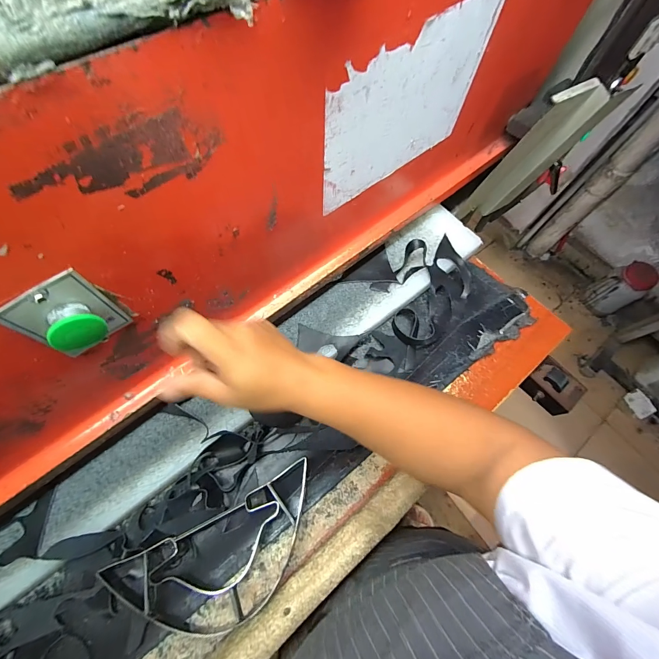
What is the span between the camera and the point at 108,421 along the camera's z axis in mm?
405

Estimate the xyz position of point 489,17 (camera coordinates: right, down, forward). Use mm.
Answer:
(172, -336, 354)

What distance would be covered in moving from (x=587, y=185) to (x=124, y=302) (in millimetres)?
1887

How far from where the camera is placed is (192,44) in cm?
19.2

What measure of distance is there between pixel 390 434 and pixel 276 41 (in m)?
0.318

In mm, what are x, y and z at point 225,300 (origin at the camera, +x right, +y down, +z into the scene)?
(-128, -36, 408)

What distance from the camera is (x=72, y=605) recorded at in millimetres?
391

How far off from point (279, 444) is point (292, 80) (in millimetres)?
438

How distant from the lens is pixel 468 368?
20.85 inches

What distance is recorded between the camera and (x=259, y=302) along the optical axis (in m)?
0.468

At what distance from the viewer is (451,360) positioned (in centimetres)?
52.8

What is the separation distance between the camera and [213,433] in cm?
45.2

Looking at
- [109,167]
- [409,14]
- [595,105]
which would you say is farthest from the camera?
[595,105]

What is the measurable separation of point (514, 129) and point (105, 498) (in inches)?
33.95

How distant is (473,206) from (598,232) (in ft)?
4.667

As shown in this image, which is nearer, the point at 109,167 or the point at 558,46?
the point at 109,167

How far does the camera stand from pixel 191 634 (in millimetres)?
381

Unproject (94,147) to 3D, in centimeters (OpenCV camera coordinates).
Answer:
(-14.0, -10.9, 19.7)

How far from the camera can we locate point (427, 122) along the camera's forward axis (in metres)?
0.425

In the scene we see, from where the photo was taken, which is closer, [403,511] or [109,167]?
[109,167]

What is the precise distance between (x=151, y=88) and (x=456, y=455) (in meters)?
0.349

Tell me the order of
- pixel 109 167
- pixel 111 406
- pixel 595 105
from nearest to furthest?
pixel 109 167
pixel 111 406
pixel 595 105

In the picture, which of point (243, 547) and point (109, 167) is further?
point (243, 547)
